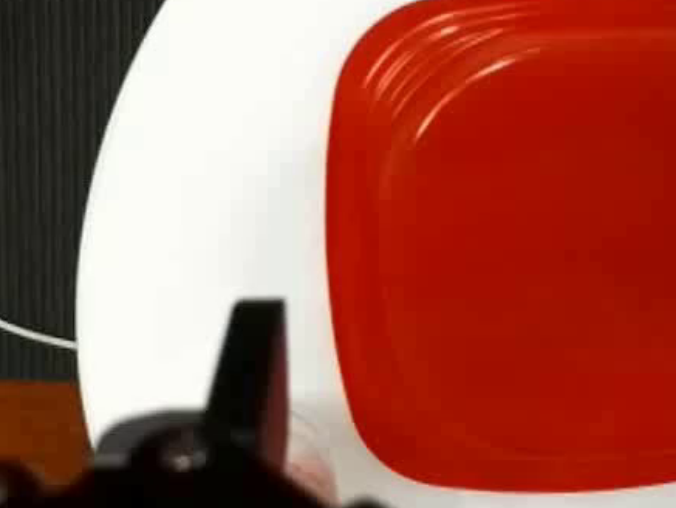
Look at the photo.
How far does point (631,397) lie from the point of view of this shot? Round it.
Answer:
approximately 0.53m
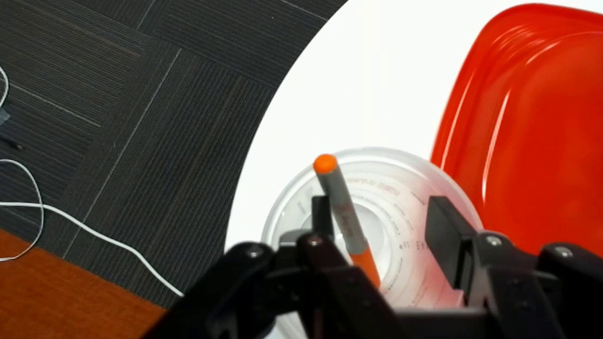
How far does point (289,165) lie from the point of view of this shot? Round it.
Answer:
approximately 0.28m
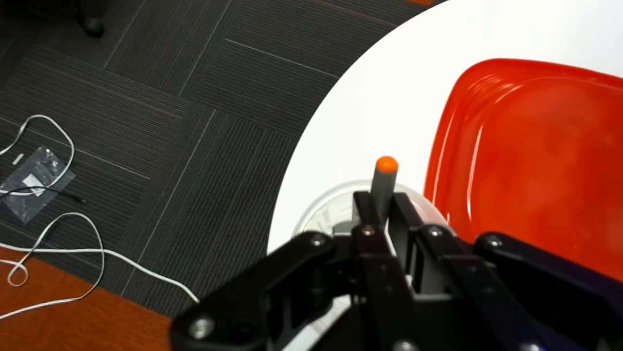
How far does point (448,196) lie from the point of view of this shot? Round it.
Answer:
approximately 0.30m
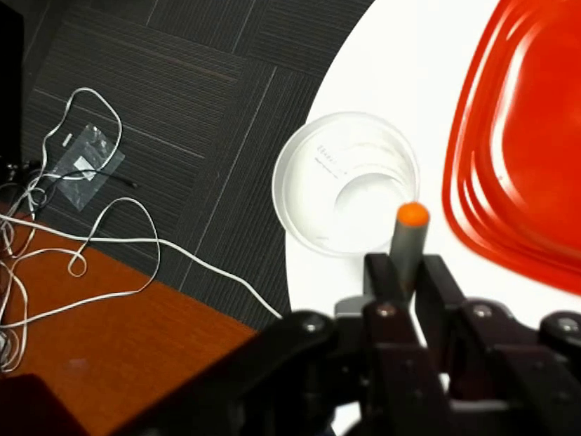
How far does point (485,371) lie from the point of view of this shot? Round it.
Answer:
approximately 0.10m
